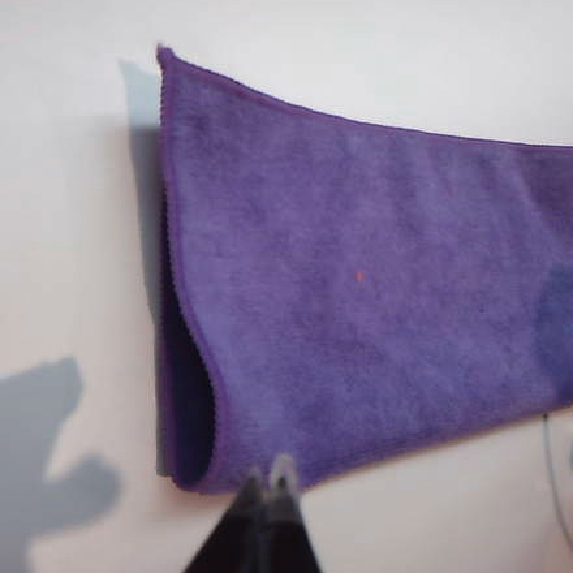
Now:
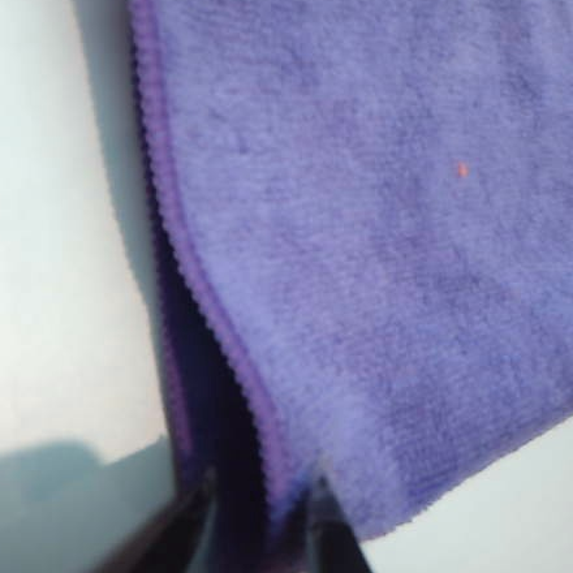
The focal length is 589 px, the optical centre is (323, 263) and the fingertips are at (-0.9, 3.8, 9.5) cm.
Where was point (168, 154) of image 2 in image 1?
[179, 254]
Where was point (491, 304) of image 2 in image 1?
[373, 362]
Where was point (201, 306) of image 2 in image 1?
[190, 331]
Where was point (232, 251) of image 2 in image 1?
[209, 308]
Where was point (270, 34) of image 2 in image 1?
[239, 194]
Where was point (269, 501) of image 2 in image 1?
[214, 453]
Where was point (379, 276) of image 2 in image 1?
[296, 336]
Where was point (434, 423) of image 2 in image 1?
[322, 430]
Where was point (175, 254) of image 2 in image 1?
[179, 304]
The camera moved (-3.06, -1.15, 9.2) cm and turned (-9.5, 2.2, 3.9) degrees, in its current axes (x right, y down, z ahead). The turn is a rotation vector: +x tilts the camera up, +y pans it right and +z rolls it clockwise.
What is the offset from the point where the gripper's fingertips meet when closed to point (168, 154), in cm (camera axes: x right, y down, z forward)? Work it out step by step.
In image 1: (179, 254)
Lens distortion: small
Corrected for the turn = (179, 254) rotated by (9.5, -2.2, -3.9) degrees = (149, 166)
Shift in x = 149 - 168 = -19 px
Pixels from centre = 149 - 323 = -174 px
Depth = (focal length × move right - pixels from centre × move ahead) / shift = (589 × (-3.06) - (-174) × 9.2) / (-19) = (-1802.34 - (-1600.8)) / (-19) = -201.54 / (-19) = 10.6 cm
Right of the camera = (x - centre x) × depth / focal length = (168 - 323) × 10.6 / 589 = -2.8 cm
Down from the camera = (y - centre y) × depth / focal length = (154 - 263) × 10.6 / 589 = -2.0 cm
Offset = (right, down, depth) - fingertips = (-2.8, -2.0, 10.6) - (-0.9, 3.8, 9.5) = (-1.9, -5.8, 1.1) cm
Between the fingers? no
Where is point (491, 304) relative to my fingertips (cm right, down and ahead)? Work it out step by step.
In image 1: (373, 362)
Lens distortion: small
Corrected for the turn = (373, 362) rotated by (9.5, -2.2, -3.9) degrees = (353, 261)
Shift in x = 353 - 491 = -138 px
Pixels from centre = 353 - 323 = 30 px
Depth = (focal length × move right - pixels from centre × move ahead) / shift = (589 × (-3.06) - 30 × 9.2) / (-138) = (-1802.34 - 276) / (-138) = -2078.34 / (-138) = 15.1 cm
Right of the camera = (x - centre x) × depth / focal length = (491 - 323) × 15.1 / 589 = 4.3 cm
Down from the camera = (y - centre y) × depth / focal length = (304 - 263) × 15.1 / 589 = 1.1 cm
Offset = (right, down, depth) - fingertips = (4.3, 1.1, 15.1) - (-0.9, 3.8, 9.5) = (5.2, -2.7, 5.6) cm
Between the fingers? no
